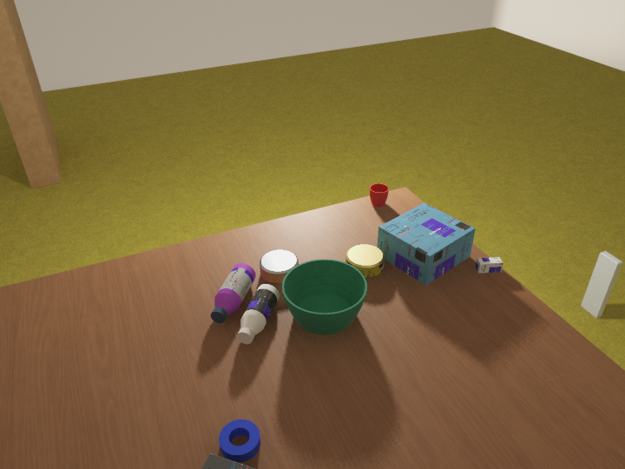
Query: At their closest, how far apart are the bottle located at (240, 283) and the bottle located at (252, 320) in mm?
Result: 21
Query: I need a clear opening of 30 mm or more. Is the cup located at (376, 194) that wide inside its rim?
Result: Yep.
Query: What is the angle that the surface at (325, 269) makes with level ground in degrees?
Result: 77
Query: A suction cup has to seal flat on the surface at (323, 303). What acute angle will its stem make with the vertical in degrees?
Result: 0
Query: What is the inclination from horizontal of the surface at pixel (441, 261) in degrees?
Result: 90
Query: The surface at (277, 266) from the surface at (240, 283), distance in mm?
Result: 99
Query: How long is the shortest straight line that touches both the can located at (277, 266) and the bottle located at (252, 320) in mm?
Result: 52
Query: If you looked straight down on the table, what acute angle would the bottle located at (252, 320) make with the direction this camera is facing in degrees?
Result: 16
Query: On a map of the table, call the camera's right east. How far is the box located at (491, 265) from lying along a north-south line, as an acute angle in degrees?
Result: 87
